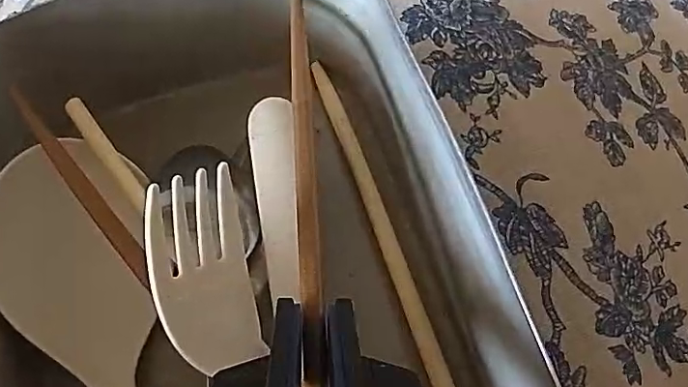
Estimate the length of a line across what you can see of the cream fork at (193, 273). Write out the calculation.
Actual size ≈ 2.4 cm
Edge pixels: (149, 282), (247, 264)
Size in pixels = √((247 - 149)² + (282 - 264)²) = 100 px
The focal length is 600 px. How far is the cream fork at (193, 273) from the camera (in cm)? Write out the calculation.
Distance from the camera = focal length · actual size / size in pixels = 600 · 2.4 / 100 = 14.4 cm
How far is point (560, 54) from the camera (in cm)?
21.0
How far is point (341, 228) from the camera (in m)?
0.175
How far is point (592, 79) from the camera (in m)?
0.203
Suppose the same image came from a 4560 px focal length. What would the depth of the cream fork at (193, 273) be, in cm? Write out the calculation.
Distance from the camera = focal length · actual size / size in pixels = 4560 · 2.4 / 100 = 109.4 cm
